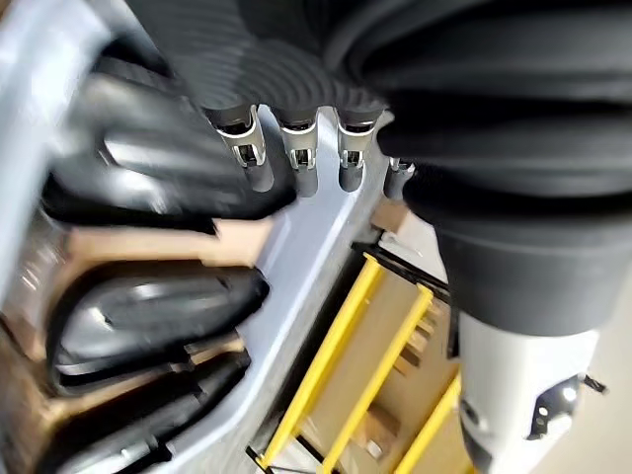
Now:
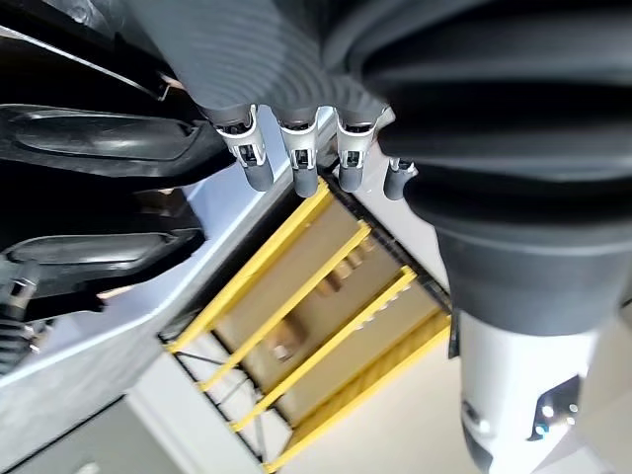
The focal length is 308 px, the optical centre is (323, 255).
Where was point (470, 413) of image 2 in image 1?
on the gripper
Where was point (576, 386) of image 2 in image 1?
on the gripper
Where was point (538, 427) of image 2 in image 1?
on the gripper
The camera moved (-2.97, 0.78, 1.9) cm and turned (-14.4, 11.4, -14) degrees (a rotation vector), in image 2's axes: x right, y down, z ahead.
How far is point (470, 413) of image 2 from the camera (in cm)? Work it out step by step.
Same point in image 1: it moves with the camera, so can't triangulate
Depth by eye: about 10.5 cm
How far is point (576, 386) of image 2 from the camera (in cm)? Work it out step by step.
Same point in image 1: it moves with the camera, so can't triangulate
Depth by eye: about 8.7 cm
